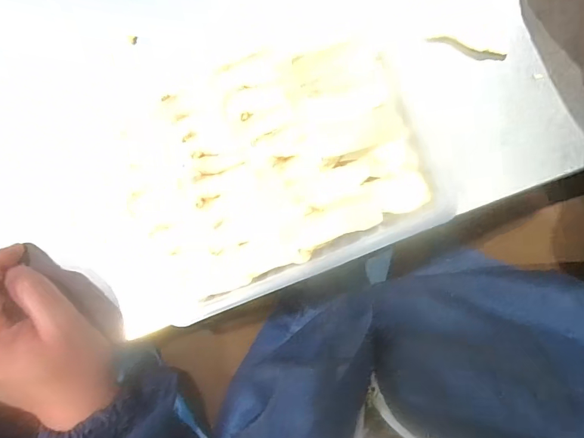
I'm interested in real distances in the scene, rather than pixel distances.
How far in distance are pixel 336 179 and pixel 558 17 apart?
17.0 centimetres

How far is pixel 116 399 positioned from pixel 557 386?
0.949 feet

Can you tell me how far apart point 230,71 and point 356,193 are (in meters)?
0.106

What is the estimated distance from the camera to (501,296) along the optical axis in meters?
0.244

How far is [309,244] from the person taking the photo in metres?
0.268

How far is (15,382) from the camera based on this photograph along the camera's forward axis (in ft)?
0.940

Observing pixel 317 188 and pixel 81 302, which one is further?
pixel 81 302

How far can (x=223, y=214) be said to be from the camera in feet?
0.887

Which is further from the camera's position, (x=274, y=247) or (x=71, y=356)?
(x=71, y=356)

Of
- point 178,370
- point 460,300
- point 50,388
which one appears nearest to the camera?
point 460,300

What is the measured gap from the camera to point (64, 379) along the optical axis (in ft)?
0.988

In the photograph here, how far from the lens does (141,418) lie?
31.9cm

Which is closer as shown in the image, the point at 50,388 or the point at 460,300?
the point at 460,300

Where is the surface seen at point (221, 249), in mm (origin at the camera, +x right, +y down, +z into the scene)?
(-44, 20, 273)

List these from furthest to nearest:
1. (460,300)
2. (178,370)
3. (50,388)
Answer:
(178,370)
(50,388)
(460,300)

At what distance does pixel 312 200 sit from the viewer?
0.856ft

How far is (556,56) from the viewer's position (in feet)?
0.837

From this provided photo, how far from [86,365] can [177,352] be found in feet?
0.232

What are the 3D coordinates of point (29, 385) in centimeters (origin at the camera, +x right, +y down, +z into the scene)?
(-16.9, 10.8, 28.9)

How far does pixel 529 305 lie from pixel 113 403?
0.954ft

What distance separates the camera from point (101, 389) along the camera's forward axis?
12.53 inches

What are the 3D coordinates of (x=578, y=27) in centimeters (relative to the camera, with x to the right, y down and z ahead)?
(17.6, -11.7, 24.5)

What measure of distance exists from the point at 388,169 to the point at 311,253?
0.238 feet
